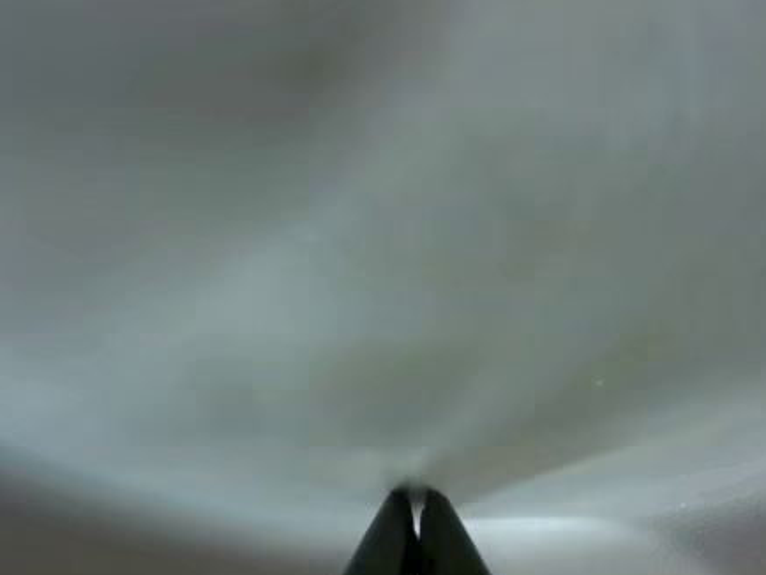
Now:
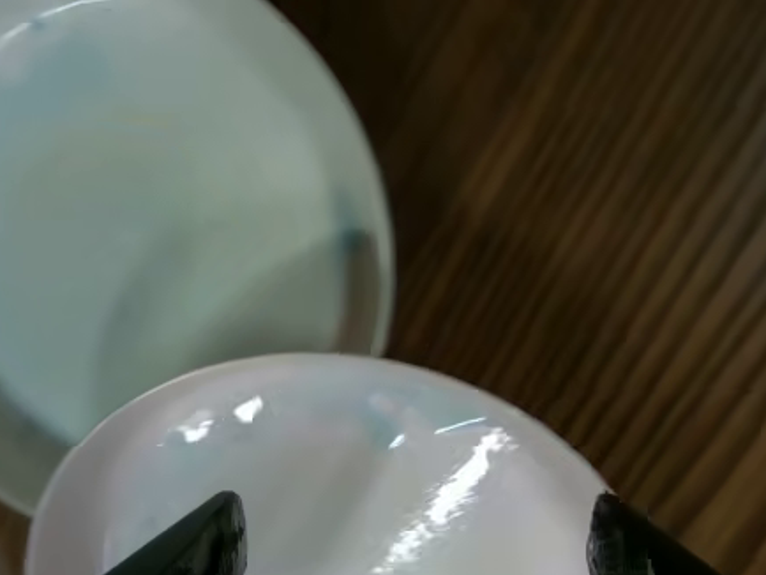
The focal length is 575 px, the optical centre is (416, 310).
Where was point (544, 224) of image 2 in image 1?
out of view
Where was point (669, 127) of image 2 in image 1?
out of view
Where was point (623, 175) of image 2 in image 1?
out of view
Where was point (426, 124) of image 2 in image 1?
out of view
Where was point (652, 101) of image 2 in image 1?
out of view
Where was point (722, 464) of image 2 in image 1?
out of view
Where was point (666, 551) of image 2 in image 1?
on the gripper
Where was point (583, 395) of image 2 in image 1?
out of view
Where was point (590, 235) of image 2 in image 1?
out of view
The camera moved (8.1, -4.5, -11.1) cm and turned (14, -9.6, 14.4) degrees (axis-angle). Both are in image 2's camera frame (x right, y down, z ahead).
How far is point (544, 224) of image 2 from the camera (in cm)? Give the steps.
In image 1: out of view, so can't triangulate
Estimated depth ≈ 16.9 cm
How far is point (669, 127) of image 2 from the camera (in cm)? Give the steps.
In image 1: out of view, so can't triangulate
Estimated depth ≈ 16.0 cm
